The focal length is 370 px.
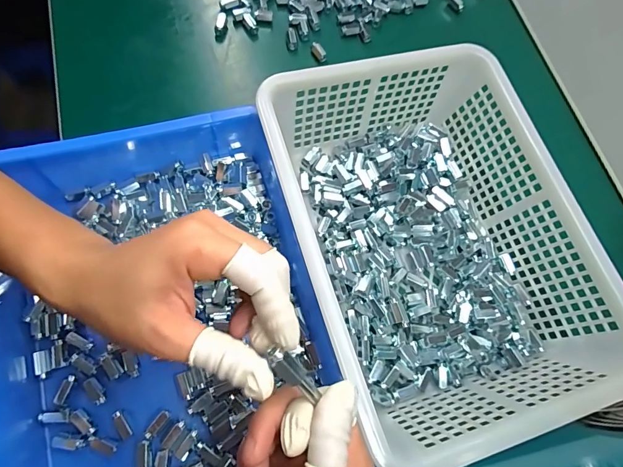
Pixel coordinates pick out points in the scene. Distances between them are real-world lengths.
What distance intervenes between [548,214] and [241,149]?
11.21 inches

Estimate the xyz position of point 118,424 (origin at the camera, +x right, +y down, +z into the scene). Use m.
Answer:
(-0.149, 0.147, 0.278)

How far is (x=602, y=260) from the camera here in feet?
1.014

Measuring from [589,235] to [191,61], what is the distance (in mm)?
419

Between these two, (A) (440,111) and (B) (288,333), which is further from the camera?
(A) (440,111)

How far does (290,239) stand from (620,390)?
0.268 m

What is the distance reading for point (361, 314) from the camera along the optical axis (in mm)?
338

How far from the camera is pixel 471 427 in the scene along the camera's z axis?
26.4cm

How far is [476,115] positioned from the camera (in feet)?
1.252

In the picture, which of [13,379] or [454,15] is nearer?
[13,379]

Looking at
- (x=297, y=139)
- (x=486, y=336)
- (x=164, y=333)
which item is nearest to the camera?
(x=164, y=333)

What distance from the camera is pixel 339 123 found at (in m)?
0.380

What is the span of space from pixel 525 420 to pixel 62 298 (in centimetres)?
29.9

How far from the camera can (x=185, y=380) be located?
295 mm

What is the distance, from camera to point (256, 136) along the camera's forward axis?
1.149 ft

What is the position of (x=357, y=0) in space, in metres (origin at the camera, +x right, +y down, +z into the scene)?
(0.056, -0.288, 0.470)

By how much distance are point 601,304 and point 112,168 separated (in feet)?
1.407

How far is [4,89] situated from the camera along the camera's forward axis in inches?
34.43

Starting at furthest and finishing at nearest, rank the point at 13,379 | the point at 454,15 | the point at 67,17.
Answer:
1. the point at 454,15
2. the point at 67,17
3. the point at 13,379

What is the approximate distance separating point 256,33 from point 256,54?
27mm

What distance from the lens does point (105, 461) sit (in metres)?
0.270

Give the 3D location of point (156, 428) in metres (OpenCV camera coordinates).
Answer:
(-0.121, 0.152, 0.281)

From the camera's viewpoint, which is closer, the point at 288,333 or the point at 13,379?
the point at 288,333
